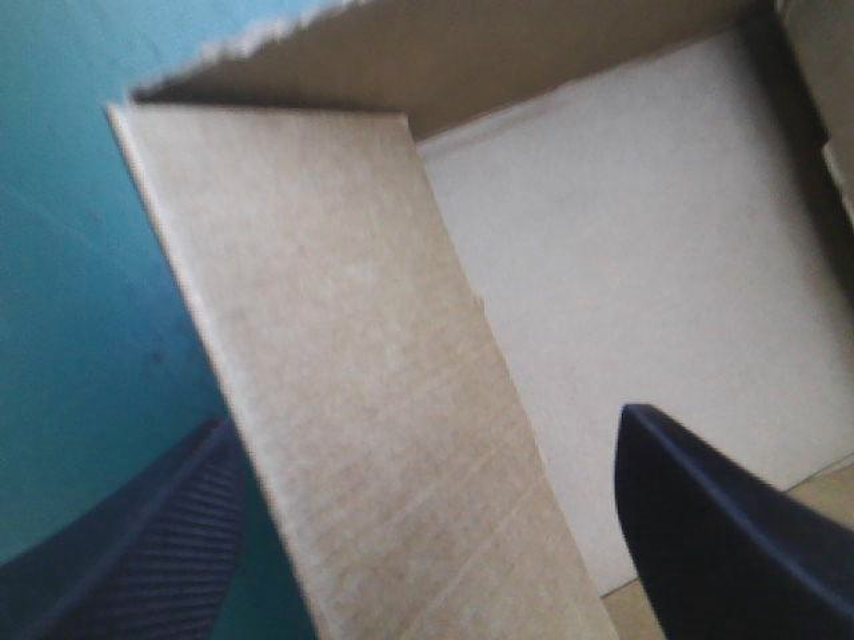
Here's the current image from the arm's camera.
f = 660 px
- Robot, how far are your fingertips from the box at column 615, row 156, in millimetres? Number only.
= 165
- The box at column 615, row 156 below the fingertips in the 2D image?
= no
